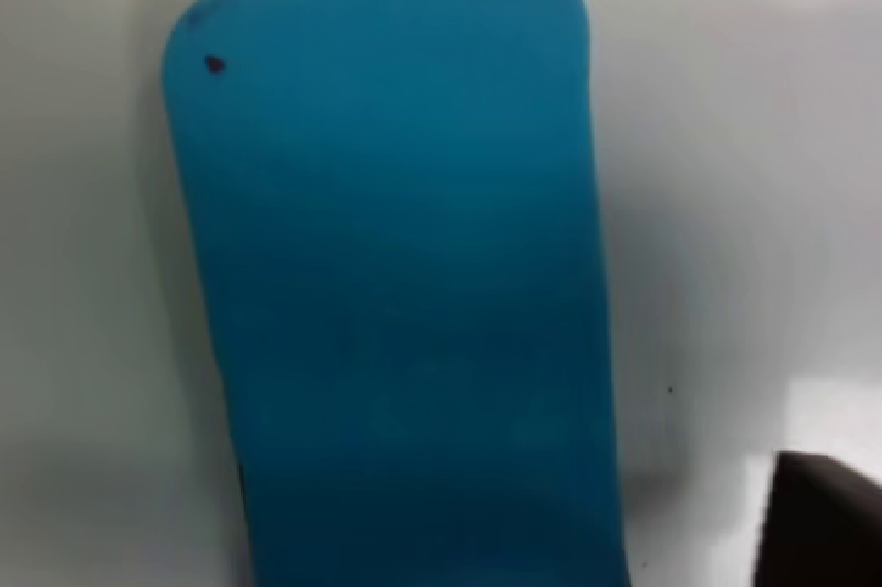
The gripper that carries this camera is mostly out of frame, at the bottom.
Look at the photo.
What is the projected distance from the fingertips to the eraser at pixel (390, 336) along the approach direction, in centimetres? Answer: 2.5
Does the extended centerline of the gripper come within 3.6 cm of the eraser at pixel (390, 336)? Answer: Yep.
